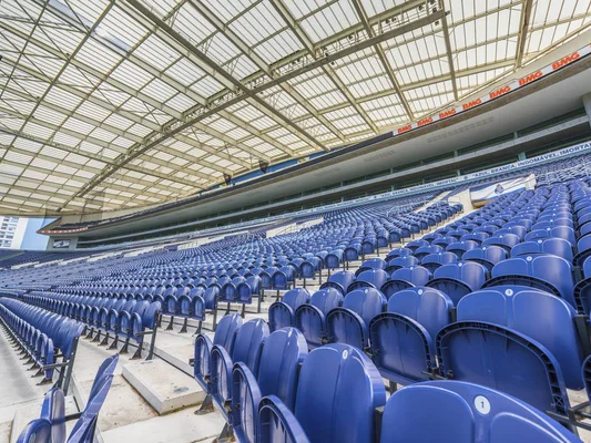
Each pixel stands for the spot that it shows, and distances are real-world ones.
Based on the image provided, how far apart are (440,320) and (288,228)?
15675mm

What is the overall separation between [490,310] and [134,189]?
31.6m

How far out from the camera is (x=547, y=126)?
48.6ft

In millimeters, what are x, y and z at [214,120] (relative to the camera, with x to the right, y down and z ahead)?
(-4491, -5660, 17038)

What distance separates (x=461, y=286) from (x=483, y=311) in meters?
0.69

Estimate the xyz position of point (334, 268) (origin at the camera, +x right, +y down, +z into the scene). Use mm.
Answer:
(798, 961, 6117)

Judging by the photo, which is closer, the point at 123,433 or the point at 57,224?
the point at 123,433

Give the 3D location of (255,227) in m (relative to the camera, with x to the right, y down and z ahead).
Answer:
(-2.96, 0.46, 22.78)

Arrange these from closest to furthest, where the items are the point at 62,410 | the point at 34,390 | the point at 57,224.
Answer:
1. the point at 62,410
2. the point at 34,390
3. the point at 57,224

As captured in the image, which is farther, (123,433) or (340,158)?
(340,158)

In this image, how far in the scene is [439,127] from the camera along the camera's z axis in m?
15.2

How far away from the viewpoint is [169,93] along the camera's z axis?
14914 mm

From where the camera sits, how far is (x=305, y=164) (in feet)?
66.9

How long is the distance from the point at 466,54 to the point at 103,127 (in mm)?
18768

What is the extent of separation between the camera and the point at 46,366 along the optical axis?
295 centimetres

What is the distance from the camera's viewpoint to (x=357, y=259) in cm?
619

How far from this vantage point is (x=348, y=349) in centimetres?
114

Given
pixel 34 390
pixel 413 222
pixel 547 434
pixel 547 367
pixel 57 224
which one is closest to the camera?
pixel 547 434

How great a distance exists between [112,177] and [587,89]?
29.8 meters

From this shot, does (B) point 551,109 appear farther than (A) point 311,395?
Yes

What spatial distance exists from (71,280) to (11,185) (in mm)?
18176

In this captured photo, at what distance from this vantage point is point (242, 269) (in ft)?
21.6

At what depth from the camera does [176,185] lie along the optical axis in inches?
1134
